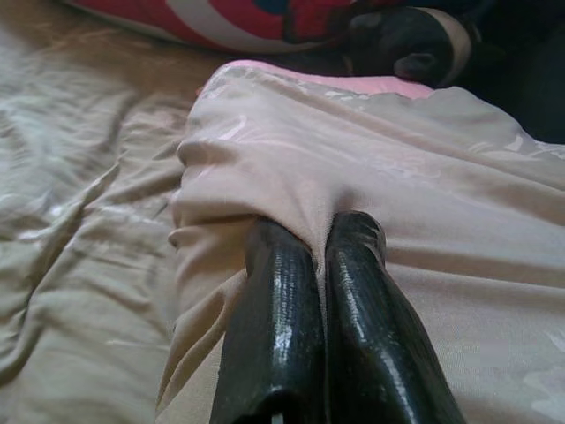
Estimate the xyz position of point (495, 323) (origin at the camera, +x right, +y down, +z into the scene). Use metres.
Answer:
(0.067, 0.036, 0.111)

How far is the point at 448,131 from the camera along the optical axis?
12.71 inches

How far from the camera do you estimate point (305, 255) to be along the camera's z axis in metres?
0.073

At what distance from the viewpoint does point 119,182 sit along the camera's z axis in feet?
1.412

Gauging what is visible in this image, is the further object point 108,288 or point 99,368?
point 108,288

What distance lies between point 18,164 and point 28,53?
9.13 inches

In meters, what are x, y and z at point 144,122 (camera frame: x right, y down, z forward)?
(-0.203, -0.129, 0.509)

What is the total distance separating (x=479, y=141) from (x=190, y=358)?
31.3cm

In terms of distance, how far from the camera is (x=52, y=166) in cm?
41.7

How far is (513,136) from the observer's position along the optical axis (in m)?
0.346

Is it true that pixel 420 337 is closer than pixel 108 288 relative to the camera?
Yes

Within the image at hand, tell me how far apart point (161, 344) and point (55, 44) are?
0.512m

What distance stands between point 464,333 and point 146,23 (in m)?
0.651

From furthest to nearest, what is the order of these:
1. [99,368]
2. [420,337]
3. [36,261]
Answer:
[36,261], [99,368], [420,337]

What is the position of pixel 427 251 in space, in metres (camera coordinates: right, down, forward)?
(0.050, 0.014, 0.122)

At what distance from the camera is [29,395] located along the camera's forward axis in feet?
0.936

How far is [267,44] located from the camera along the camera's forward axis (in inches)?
23.56

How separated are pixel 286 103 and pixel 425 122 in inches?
5.46

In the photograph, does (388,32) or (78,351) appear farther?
(388,32)

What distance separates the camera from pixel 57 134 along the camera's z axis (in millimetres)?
450

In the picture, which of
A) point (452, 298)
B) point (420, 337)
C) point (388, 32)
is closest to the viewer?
point (420, 337)

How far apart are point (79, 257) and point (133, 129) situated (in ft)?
0.692

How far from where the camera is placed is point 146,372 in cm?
31.4
